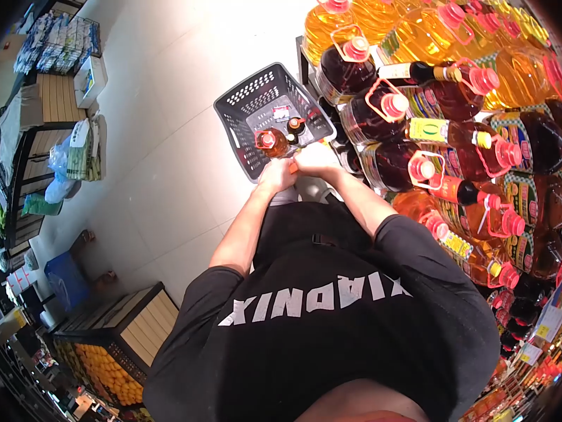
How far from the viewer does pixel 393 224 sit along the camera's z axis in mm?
347

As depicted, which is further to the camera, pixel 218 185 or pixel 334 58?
pixel 218 185

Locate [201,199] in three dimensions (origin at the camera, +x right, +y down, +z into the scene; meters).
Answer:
(-0.573, -0.088, 1.488)

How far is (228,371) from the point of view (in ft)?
0.53

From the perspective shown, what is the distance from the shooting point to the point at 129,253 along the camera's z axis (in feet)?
5.59

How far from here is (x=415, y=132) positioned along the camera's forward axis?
1.423 feet

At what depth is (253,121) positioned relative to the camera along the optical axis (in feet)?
4.19

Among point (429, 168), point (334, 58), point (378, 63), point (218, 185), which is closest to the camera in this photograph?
point (429, 168)

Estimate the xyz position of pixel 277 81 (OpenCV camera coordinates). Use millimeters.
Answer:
(-16, -678, 978)

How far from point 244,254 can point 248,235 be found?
4.2cm

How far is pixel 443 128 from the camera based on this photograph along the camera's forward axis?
35.0cm

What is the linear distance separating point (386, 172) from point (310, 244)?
1.021 feet

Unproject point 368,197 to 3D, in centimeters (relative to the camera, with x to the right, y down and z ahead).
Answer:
(17.9, -2.8, 41.3)

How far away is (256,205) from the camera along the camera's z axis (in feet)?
1.62

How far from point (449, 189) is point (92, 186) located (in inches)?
105.05

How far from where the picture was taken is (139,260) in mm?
1722

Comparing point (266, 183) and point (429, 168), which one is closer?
point (429, 168)

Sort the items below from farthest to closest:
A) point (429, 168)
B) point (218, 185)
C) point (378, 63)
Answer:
point (218, 185) → point (378, 63) → point (429, 168)

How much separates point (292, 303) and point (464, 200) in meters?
0.48

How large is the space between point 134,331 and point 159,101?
1691mm

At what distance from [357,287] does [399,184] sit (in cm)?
42.1

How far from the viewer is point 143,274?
1712 mm
